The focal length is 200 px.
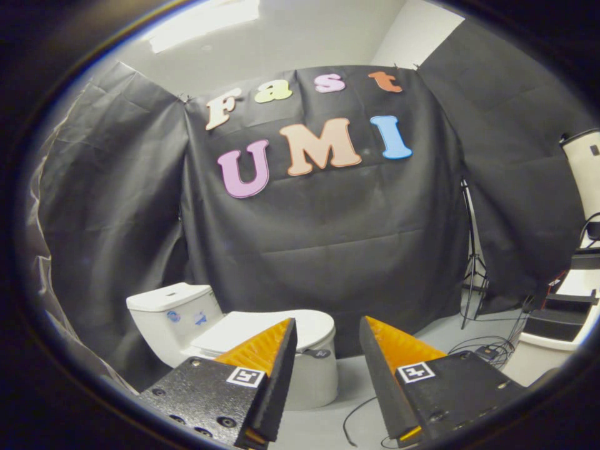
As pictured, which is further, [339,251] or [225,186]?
[225,186]

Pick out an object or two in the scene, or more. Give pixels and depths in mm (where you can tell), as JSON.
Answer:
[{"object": "light stand tripod", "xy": [474, 262], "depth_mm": 752}, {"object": "white cabinet", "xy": [594, 169]}, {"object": "toilet lid", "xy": [307, 327]}, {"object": "white toilet", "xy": [191, 325], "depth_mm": 494}]

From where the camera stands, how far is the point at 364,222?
2.694ft

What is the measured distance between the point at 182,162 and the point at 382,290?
1316mm

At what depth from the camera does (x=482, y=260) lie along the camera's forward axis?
745 millimetres

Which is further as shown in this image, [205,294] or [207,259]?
[207,259]

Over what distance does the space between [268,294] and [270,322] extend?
0.825 ft

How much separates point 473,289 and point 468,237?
36.5 cm

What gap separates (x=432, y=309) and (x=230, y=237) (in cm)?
109.6

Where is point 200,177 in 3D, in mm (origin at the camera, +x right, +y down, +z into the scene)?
(-557, -295, 989)

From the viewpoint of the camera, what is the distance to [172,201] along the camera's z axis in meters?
0.894

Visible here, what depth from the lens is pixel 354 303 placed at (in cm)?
78.9

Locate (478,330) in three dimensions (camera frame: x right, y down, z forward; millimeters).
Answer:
(844, 609, 537)

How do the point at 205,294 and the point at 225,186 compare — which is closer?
the point at 205,294

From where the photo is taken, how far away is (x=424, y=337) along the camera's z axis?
71.3 centimetres

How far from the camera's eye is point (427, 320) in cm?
78.3

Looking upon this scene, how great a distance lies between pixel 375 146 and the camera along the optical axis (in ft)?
2.850

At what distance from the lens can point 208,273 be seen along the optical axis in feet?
2.939
